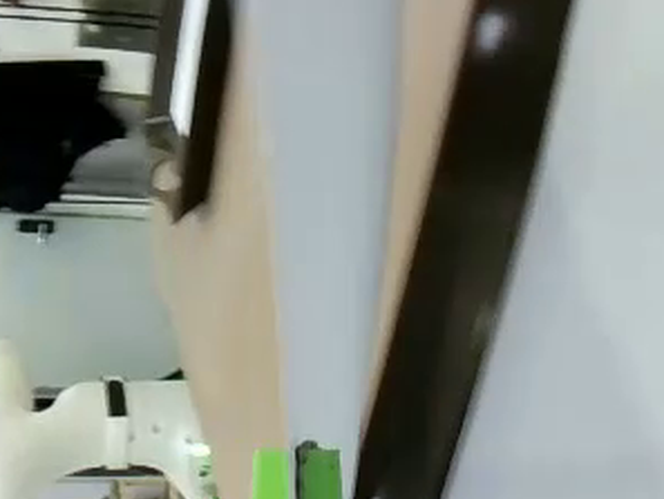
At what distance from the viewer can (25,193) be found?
447.5cm

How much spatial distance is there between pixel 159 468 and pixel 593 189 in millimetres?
893

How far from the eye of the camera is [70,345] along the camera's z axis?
16.520ft

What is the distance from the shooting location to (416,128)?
331mm

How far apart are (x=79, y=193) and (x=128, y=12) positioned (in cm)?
119.3

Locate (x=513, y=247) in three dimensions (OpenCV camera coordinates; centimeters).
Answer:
(5.7, -0.1, 25.2)

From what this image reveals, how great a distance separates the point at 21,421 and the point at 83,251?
4.161m

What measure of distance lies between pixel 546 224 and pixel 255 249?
0.342 m

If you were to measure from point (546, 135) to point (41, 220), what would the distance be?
4873 mm

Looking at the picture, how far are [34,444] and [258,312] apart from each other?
1.708 feet

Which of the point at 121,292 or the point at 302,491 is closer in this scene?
the point at 302,491

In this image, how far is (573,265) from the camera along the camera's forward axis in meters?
0.223

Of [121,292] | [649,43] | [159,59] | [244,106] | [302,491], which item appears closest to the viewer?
[302,491]

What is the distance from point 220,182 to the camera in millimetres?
675

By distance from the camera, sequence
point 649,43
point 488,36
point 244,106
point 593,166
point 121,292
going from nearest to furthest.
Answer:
point 649,43, point 593,166, point 488,36, point 244,106, point 121,292

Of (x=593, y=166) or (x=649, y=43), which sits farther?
(x=593, y=166)

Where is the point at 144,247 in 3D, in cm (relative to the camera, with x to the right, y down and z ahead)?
(-119.5, -1.4, 505.2)

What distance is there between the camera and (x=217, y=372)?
65.4cm

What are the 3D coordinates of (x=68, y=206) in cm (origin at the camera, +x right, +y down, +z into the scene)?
(-163.1, -26.5, 481.6)

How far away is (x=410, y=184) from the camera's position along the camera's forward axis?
1.098ft

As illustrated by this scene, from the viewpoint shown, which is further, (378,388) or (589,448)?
(378,388)

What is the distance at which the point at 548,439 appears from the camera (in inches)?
8.93

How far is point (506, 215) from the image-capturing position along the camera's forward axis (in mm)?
253
